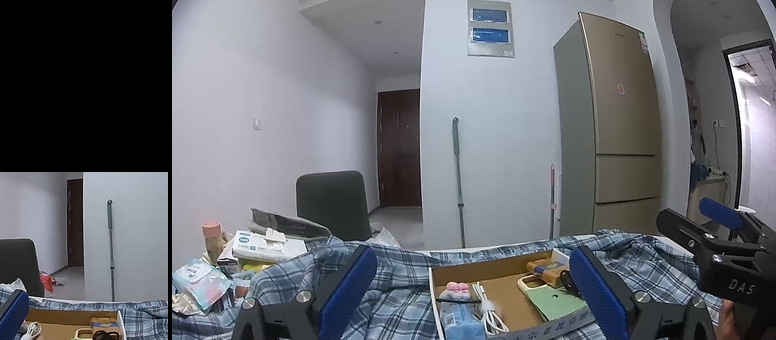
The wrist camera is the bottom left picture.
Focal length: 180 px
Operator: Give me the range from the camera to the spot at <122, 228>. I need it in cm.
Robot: 143.3 cm
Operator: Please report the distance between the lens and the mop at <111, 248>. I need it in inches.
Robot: 57.9 in
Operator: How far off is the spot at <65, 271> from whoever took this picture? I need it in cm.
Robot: 415.2 cm
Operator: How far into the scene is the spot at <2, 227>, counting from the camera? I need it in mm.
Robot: 2245 mm
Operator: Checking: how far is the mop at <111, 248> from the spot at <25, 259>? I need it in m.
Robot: 0.694 m
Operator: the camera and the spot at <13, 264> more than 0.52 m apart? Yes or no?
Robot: Yes
